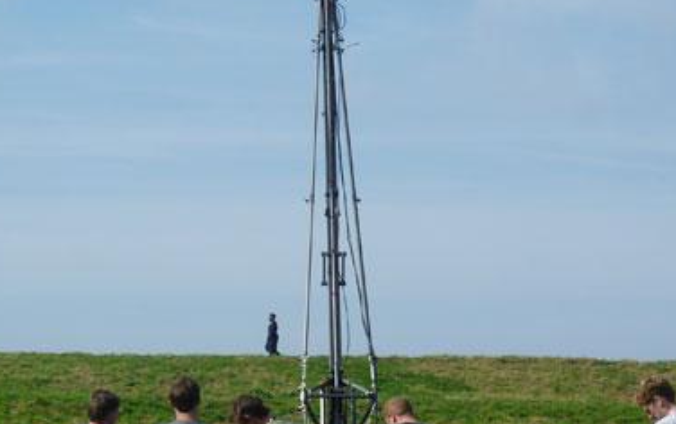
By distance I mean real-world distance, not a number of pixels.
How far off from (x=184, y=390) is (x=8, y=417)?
28.5 m

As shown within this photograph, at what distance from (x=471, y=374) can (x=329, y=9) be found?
1318 inches

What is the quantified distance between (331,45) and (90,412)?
395cm

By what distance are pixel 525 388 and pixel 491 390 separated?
101 cm

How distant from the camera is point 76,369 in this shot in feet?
151

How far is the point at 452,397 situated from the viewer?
43512mm

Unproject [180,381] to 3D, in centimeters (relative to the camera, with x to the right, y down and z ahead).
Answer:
(-110, 119, 1193)

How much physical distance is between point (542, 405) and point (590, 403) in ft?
4.54

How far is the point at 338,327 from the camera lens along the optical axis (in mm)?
14148

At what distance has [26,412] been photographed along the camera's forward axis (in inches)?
1572

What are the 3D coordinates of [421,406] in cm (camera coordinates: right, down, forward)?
(206, 482, 4223)

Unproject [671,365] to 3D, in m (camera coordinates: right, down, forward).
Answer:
(9.53, 4.40, 49.18)

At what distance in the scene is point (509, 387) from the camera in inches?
1803

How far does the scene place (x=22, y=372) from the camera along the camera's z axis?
45.1 meters

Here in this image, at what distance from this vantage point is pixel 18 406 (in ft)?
132

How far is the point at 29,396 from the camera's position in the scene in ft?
136

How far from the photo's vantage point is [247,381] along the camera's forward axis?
44726mm

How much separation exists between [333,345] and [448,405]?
2861 centimetres

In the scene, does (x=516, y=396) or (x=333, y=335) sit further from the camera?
(x=516, y=396)

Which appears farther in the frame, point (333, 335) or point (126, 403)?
point (126, 403)
